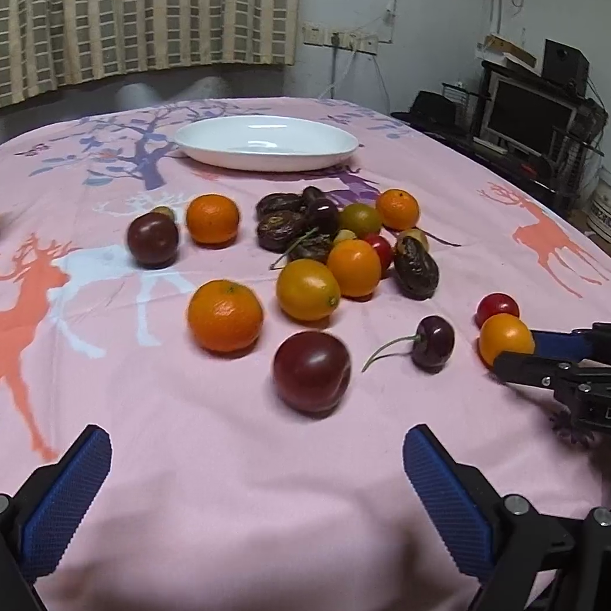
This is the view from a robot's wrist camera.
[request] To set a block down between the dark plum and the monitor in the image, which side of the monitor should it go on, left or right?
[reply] left
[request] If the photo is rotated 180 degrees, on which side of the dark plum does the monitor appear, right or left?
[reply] left
